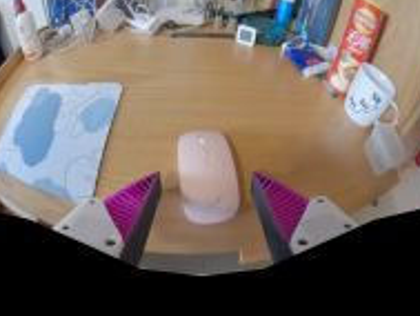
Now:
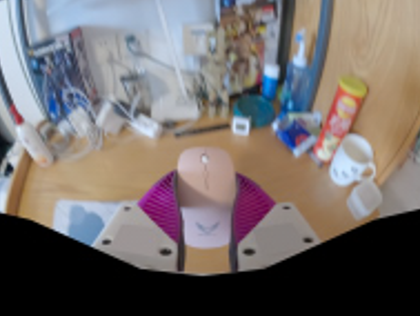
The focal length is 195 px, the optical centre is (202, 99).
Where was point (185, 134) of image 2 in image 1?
[184, 35]
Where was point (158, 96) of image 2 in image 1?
[166, 6]
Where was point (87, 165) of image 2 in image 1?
[72, 55]
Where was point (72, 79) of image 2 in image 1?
out of view
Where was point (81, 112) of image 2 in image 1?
[83, 12]
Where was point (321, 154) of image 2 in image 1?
[335, 82]
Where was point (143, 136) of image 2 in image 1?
[139, 32]
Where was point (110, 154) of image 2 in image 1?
[98, 46]
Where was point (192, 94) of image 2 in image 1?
[200, 4]
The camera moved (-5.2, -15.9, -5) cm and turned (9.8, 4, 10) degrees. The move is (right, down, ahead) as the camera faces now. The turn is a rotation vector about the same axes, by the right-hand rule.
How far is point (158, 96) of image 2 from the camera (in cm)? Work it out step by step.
Same point in image 1: (166, 6)
Lens distortion: too large to triangulate
Depth ≈ 65.2 cm
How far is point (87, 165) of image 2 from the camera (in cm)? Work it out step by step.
Same point in image 1: (72, 55)
Lens distortion: too large to triangulate
Depth ≈ 42.8 cm
